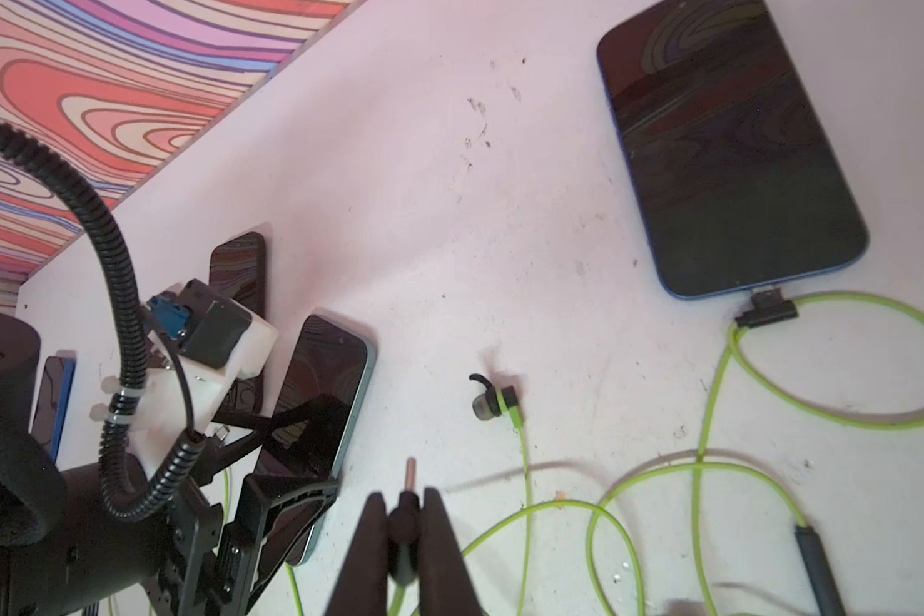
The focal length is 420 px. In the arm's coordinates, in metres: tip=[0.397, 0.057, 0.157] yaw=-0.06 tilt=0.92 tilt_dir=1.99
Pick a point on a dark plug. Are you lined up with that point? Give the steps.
Dark plug: pixel (403, 526)
Going straight down, the gripper lands at: (410, 514)
Offset right in the image ≈ 0.007 m
Offset up in the image ≈ 0.000 m
Image right, in the arm's axes = (cos(yaw), sin(yaw)) = (cos(-0.06), sin(-0.06)) = (0.998, -0.060)
Image up, in the arm's axes = (-sin(yaw), cos(yaw)) = (0.060, 0.998)
Move = offset right × image right + offset up × image up = 0.007 × (0.998, -0.060) + 0.000 × (0.060, 0.998) = (0.007, 0.000) m
Target = tip + move = (0.397, 0.057) + (0.007, 0.000) = (0.404, 0.057) m
Length of the move = √(0.007² + 0.000²) = 0.007 m
Lined up (within 0.02 m)? 0.007 < 0.02, so yes
